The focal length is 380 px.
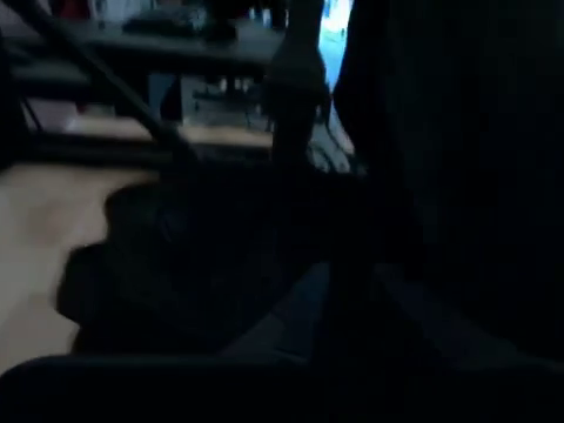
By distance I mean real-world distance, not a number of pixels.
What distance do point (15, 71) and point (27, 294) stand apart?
625 millimetres

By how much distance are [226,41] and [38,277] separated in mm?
715

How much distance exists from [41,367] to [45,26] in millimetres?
506

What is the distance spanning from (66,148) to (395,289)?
1.811 feet

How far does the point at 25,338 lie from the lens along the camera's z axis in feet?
0.973

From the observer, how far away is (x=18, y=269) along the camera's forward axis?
35.7 centimetres

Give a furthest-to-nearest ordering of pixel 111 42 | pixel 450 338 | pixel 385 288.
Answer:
pixel 111 42 → pixel 385 288 → pixel 450 338

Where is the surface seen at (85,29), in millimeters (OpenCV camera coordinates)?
(-418, -388, 848)

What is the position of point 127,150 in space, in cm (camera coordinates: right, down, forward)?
(-20.8, -8.2, 53.6)

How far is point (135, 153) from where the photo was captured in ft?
1.743

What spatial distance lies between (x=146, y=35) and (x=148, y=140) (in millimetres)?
426

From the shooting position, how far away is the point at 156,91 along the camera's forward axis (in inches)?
34.93

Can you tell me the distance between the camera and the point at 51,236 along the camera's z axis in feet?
1.306

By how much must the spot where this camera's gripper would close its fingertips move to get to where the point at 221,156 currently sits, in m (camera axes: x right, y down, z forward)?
(-0.104, -0.097, 0.445)

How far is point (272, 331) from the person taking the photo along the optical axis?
6.6cm

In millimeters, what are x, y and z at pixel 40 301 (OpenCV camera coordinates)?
(-197, 74, 328)

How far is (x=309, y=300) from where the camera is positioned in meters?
0.079

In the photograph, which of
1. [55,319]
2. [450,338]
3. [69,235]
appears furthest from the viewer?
[69,235]

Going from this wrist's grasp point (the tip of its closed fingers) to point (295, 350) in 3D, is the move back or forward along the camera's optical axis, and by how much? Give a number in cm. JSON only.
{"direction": "back", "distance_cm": 4.9}

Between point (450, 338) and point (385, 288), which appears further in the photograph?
point (385, 288)

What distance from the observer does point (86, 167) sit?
20.57 inches

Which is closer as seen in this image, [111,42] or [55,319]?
[55,319]

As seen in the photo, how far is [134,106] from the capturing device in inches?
18.83

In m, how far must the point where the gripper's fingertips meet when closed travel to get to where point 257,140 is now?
0.530

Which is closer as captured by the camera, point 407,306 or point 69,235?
point 407,306

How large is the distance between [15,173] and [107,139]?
0.117m

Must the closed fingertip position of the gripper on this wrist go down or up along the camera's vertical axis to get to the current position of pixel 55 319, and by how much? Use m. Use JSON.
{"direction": "down", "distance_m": 0.066}
